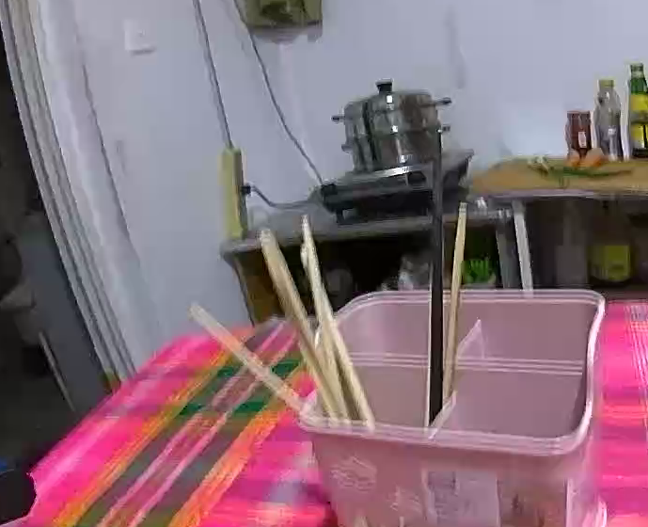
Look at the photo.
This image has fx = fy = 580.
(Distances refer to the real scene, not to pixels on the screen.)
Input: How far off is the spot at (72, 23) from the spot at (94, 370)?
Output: My estimate is 1.19 m.
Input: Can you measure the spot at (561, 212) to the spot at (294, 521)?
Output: 1.25 m or so.
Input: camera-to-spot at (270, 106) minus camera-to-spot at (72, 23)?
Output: About 0.53 m.
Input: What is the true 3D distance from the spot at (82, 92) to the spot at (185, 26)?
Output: It's about 0.37 m.
